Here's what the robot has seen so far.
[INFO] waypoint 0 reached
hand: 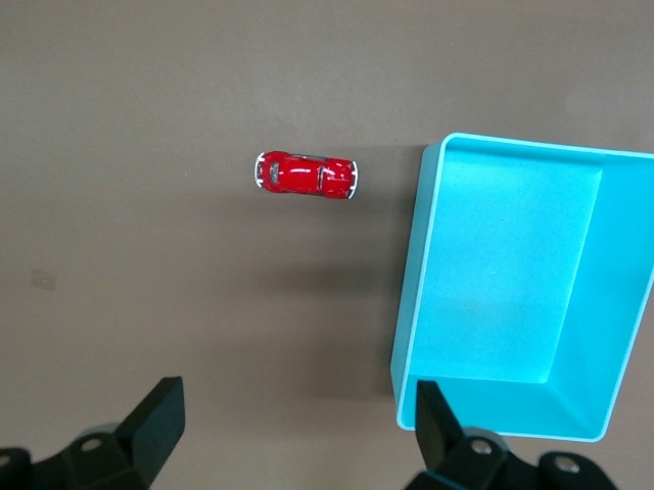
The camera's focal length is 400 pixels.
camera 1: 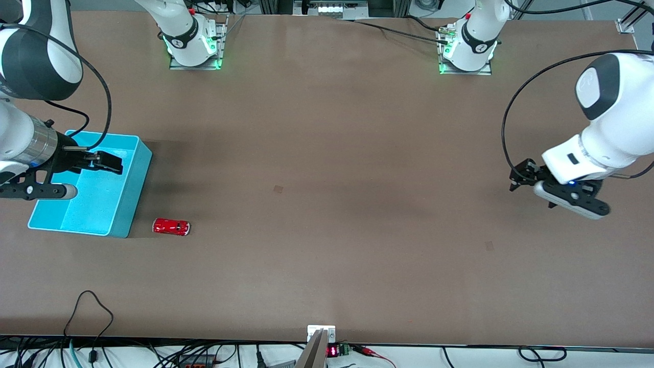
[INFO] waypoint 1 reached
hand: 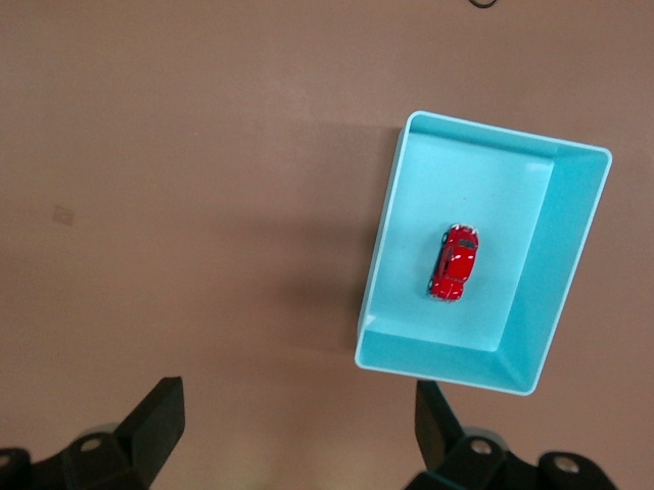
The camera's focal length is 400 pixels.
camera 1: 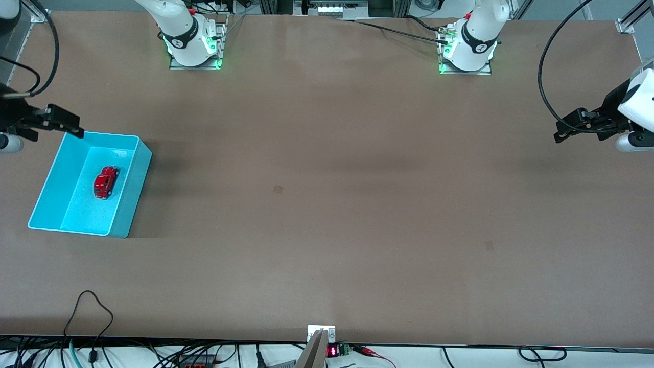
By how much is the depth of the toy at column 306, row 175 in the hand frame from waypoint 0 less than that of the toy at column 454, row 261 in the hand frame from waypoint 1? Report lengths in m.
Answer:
0.099 m.
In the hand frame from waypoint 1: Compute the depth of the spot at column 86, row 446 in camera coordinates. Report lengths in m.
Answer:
0.104 m.
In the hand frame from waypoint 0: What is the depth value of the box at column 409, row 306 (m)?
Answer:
0.434 m.
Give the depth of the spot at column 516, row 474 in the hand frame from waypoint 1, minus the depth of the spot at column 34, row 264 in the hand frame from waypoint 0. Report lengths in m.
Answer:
-0.385 m.
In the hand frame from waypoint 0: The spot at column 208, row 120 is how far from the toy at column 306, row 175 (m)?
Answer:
0.133 m.
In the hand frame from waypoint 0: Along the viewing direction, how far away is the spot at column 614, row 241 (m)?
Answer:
0.437 m.
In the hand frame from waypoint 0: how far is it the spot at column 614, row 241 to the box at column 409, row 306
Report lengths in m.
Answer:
0.242 m.
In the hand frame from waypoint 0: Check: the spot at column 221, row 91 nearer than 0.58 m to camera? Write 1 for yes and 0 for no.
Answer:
1
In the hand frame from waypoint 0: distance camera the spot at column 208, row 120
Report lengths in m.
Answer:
0.453 m.
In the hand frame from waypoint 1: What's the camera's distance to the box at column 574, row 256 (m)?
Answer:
0.470 m.
